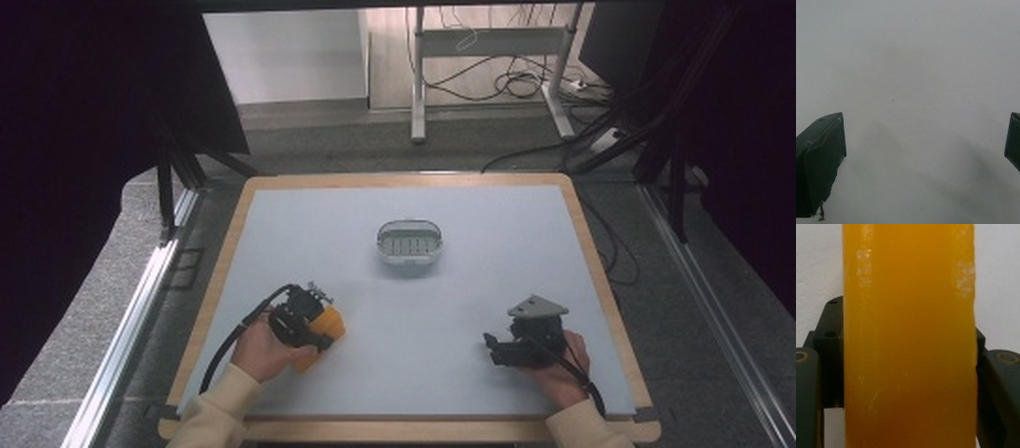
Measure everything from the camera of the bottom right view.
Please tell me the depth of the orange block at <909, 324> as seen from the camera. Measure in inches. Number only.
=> 2.8
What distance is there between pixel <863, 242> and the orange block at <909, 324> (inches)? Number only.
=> 1.0
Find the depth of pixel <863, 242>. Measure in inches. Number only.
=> 2.7
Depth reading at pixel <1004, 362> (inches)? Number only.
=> 3.1
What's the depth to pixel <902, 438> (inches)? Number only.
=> 2.9
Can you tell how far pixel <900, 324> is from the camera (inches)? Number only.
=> 2.8
